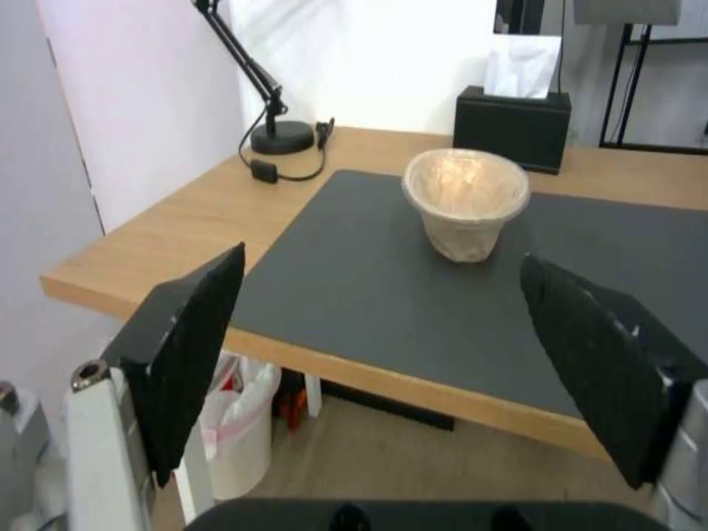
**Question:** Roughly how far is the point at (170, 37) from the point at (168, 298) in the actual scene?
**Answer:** 101.6 cm

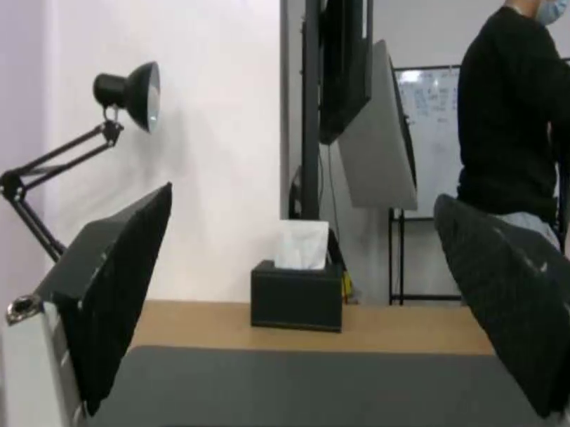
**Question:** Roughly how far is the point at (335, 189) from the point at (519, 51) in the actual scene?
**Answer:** 196.2 cm

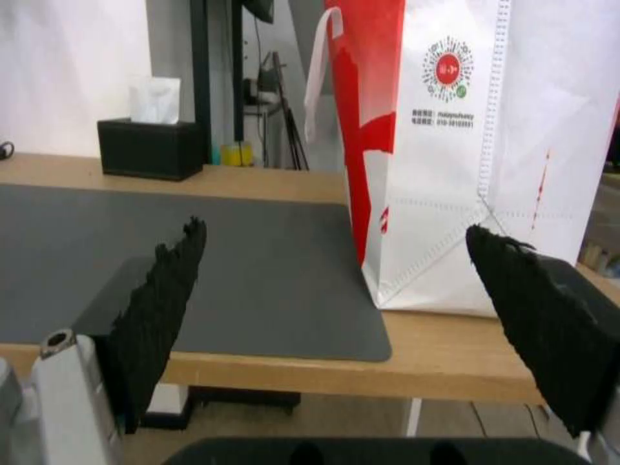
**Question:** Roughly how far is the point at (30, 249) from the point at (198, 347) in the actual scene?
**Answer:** 32.1 cm

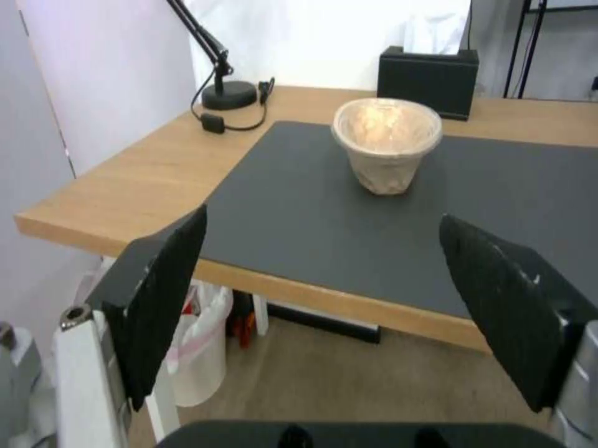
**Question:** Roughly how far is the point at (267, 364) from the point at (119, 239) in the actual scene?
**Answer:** 86.2 cm

